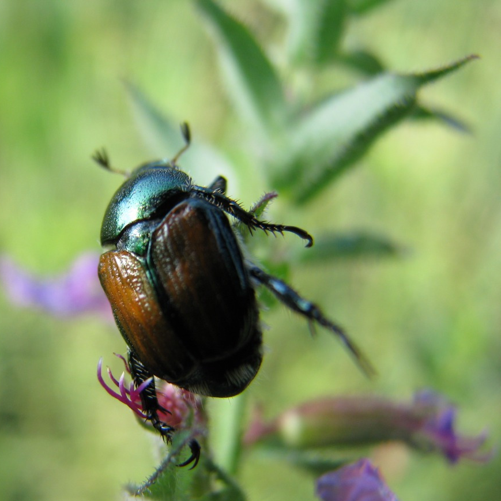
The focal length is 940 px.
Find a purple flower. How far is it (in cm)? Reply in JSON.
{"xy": [373, 426], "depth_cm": 4.3}
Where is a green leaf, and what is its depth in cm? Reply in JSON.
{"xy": [347, 130], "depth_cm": 3.8}
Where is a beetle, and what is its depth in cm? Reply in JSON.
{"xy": [190, 285], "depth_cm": 3.5}
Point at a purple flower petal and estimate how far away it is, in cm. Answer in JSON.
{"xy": [56, 289], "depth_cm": 5.3}
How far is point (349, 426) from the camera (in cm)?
4.2
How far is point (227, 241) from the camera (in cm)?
3.6
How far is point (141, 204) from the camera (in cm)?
4.0
